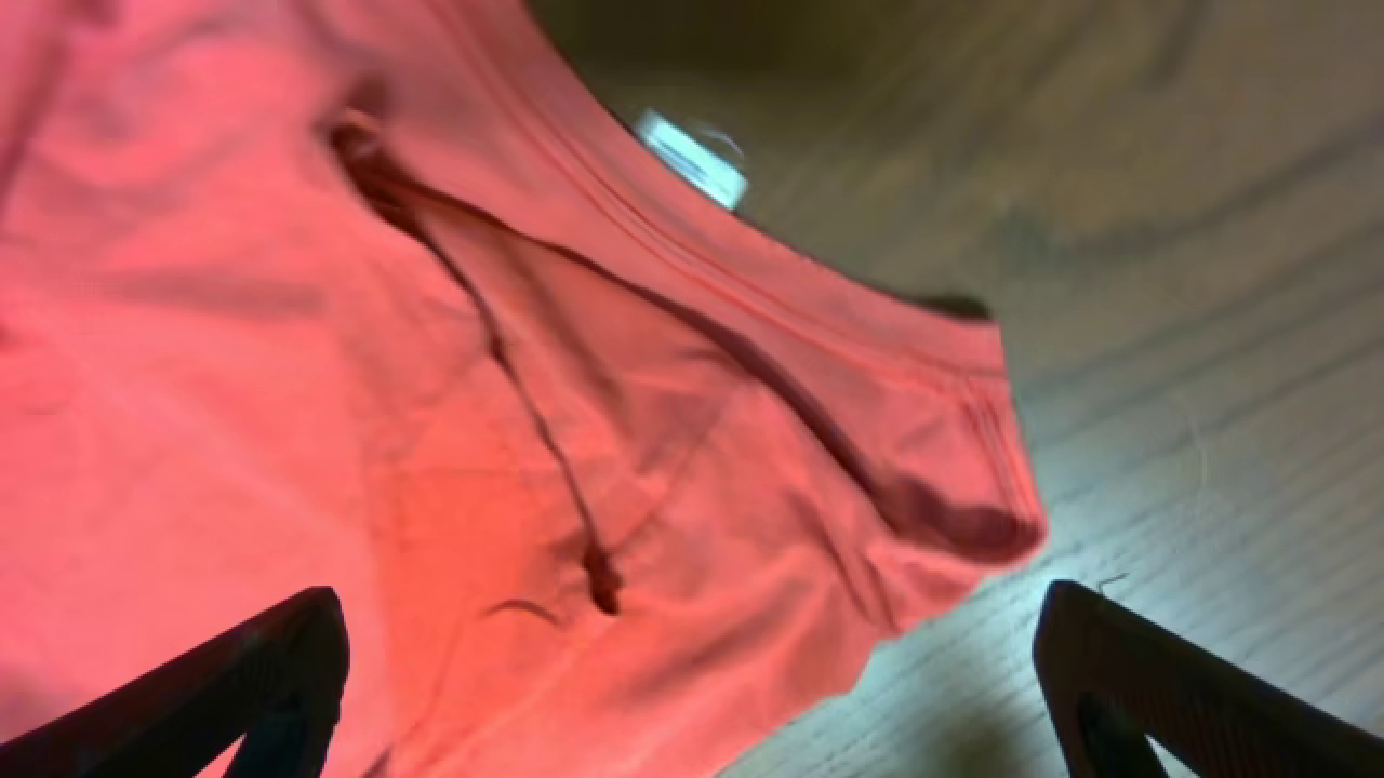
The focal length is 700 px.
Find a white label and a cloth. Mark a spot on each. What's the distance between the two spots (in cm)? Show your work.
White label: pixel (699, 165), depth ~ 20.3 cm
Cloth: pixel (632, 461), depth ~ 23.0 cm
Gap in the image plane ~ 9.1 cm
Depth gap = 23.0 - 20.3 = 2.7 cm
Distance = sqrt(gap in the image plane**2 + depth gap**2) = sqrt(9.1**2 + 2.7**2) = 9.5 cm
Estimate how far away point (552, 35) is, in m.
0.202
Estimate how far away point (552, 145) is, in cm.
21.1
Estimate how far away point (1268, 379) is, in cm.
18.7
